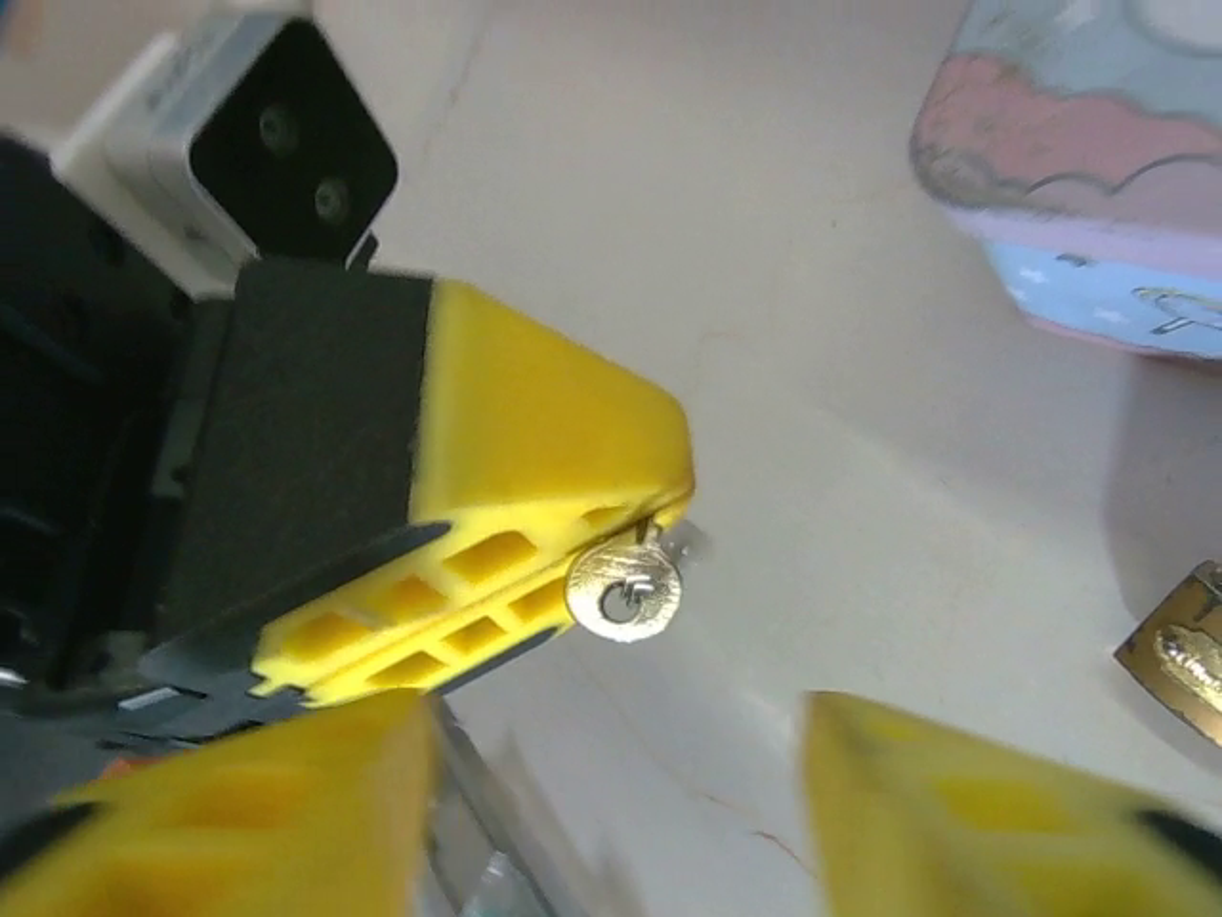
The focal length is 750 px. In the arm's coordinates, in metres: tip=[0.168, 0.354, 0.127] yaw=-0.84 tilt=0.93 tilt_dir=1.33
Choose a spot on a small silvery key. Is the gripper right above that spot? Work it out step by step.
Small silvery key: pixel (629, 587)
Spot straight below the gripper: (899, 692)
Offset right in the image ~ 0.000 m
Offset up in the image ~ 0.018 m
Image right, in the arm's axes = (cos(yaw), sin(yaw)) = (cos(-0.84), sin(-0.84)) = (0.667, -0.745)
Image up, in the arm's axes = (-sin(yaw), cos(yaw)) = (0.745, 0.667)
Move = offset right * image right + offset up * image up = 0.000 * (0.667, -0.745) + 0.018 * (0.745, 0.667) = (0.013, 0.012) m
Target = tip + move = (0.168, 0.354) + (0.013, 0.012) = (0.181, 0.366) m
Distance to move = sqrt(0.013**2 + 0.012**2) = 0.018 m
Lined up (within 0.02 m)? 0.018 < 0.02, so yes
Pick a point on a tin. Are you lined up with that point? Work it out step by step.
Tin: pixel (1089, 134)
Spot straight below the gripper: (899, 692)
Offset right in the image ~ 0.058 m
Offset up in the image ~ 0.085 m
Image right, in the arm's axes = (cos(yaw), sin(yaw)) = (cos(-0.84), sin(-0.84)) = (0.667, -0.745)
Image up, in the arm's axes = (-sin(yaw), cos(yaw)) = (0.745, 0.667)
Move = offset right * image right + offset up * image up = 0.058 * (0.667, -0.745) + 0.085 * (0.745, 0.667) = (0.102, 0.013) m
Target = tip + move = (0.168, 0.354) + (0.102, 0.013) = (0.270, 0.367) m
Distance to move = sqrt(0.102**2 + 0.013**2) = 0.103 m
Lined up (within 0.02 m)? 0.103 >= 0.02, so no
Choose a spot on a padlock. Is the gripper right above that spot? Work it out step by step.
Padlock: pixel (1184, 652)
Spot straight below the gripper: (899, 692)
Offset right in the image ~ 0.058 m
Offset up in the image ~ 0.010 m
Image right, in the arm's axes = (cos(yaw), sin(yaw)) = (cos(-0.84), sin(-0.84)) = (0.667, -0.745)
Image up, in the arm's axes = (-sin(yaw), cos(yaw)) = (0.745, 0.667)
Move = offset right * image right + offset up * image up = 0.058 * (0.667, -0.745) + 0.010 * (0.745, 0.667) = (0.046, -0.037) m
Target = tip + move = (0.168, 0.354) + (0.046, -0.037) = (0.214, 0.317) m
Distance to move = sqrt(0.046**2 + (-0.037)**2) = 0.059 m
Lined up (within 0.02 m)? 0.059 >= 0.02, so no
